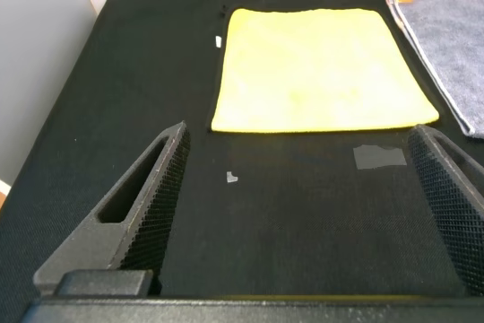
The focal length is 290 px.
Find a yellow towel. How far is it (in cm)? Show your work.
Location: (317, 76)
Edges: (222, 70), (409, 70)
Size in pixels = 409 - 222 = 187 px
Physical size ≈ 28.1 cm
Distance from the camera = focal length × physical size / size in pixels = 290 × 28.1 / 187 = 43.6 cm
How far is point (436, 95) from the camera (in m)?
0.405
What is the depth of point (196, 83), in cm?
43.0
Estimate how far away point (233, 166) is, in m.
0.338
